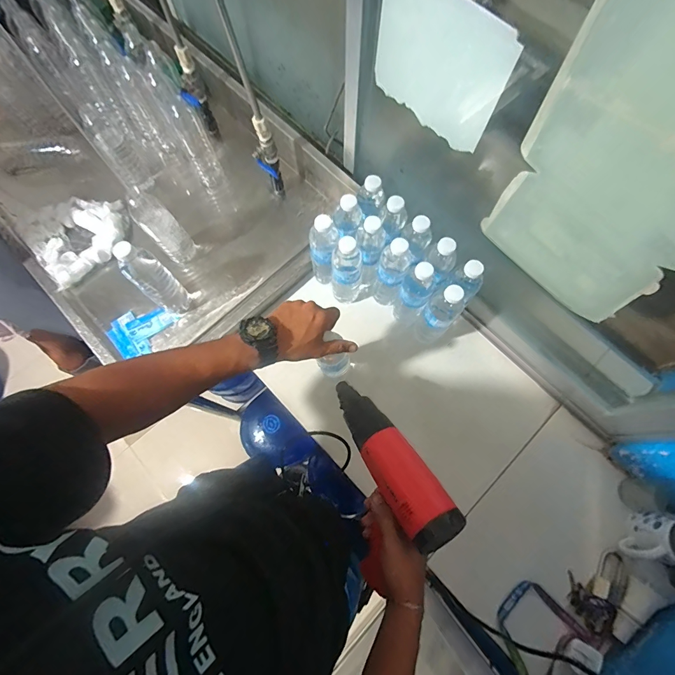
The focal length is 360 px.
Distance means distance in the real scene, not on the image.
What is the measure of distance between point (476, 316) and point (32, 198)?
1119 mm

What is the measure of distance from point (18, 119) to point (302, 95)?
719 mm

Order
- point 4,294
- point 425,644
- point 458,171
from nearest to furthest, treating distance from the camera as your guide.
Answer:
point 458,171
point 4,294
point 425,644

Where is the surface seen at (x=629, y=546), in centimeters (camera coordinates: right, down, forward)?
(53.8, 38.5, 67.2)

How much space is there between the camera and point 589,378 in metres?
0.781

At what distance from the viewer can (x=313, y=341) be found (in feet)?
1.795

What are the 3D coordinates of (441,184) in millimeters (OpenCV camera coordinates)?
(196, -287, 686)

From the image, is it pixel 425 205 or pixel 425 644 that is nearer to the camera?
pixel 425 205

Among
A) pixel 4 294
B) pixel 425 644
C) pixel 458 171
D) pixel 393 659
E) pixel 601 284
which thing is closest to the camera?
pixel 393 659

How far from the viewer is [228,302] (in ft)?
2.598

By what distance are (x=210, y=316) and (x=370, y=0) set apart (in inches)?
23.38

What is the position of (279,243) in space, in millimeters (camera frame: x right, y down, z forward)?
(-135, -218, 846)

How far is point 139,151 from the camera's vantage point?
0.959 metres

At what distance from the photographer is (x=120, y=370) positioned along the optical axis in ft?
1.412

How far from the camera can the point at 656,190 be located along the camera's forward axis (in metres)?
0.389

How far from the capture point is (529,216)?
53.6 centimetres

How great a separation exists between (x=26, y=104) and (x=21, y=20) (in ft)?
0.579

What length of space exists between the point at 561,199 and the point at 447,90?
0.701ft

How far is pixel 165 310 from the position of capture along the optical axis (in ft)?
2.570

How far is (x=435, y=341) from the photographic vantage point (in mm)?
819

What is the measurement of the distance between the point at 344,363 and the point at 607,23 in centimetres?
52.6

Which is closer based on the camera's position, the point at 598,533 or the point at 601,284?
the point at 601,284

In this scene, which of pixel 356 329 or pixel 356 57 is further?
pixel 356 329
